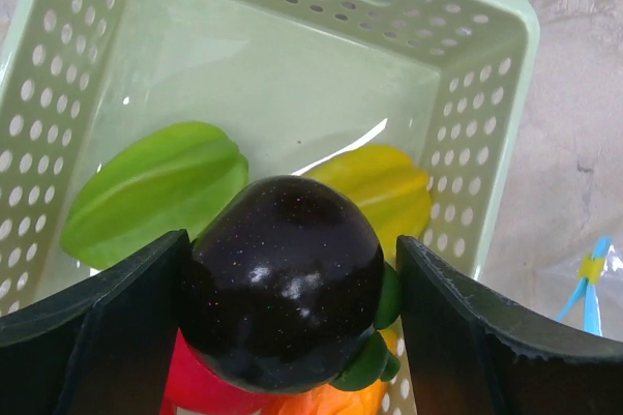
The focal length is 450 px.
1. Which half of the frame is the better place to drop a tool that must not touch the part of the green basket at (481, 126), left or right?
left
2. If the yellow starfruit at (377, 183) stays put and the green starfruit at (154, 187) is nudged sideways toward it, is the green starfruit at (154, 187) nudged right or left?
right
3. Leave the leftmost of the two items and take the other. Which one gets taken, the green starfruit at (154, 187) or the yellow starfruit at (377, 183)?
the yellow starfruit
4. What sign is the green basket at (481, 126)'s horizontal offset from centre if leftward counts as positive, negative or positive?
negative
